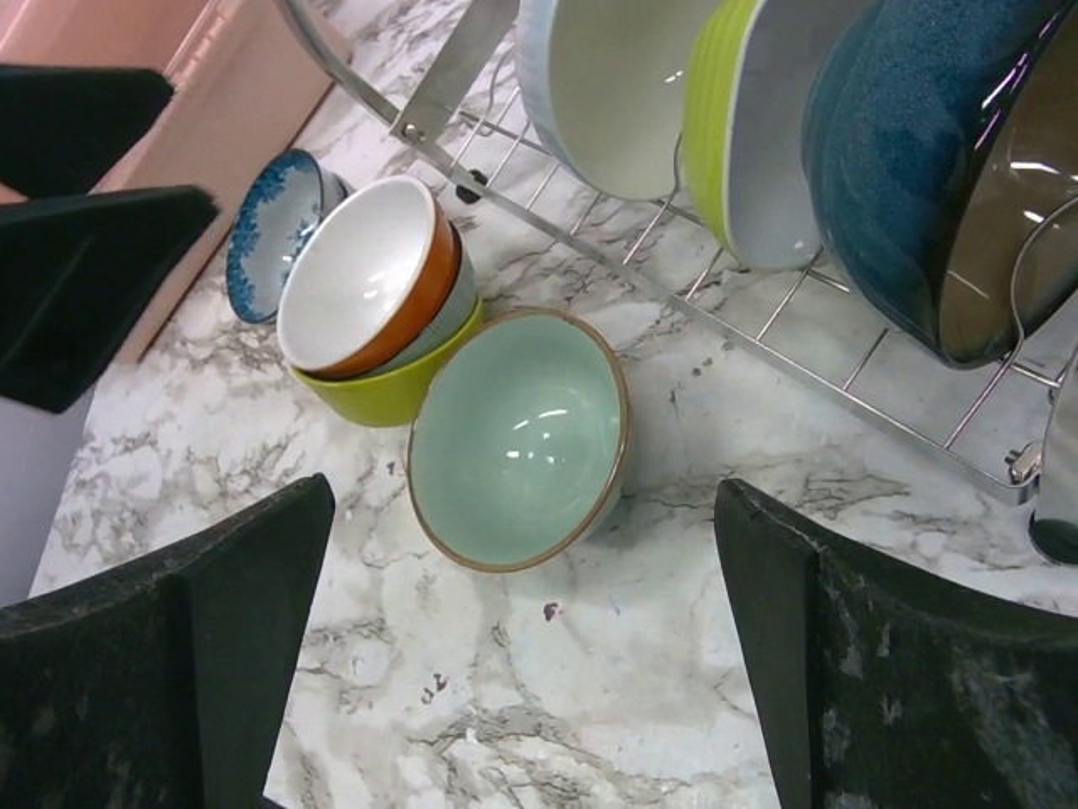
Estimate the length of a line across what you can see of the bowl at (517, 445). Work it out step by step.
True size: about 11.8 cm
Edges: (518, 310), (518, 568)
Size in the image = 568 - 310 = 258 px
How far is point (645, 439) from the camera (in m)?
0.326
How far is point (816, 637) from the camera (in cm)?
9.3
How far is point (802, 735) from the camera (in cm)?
9.9
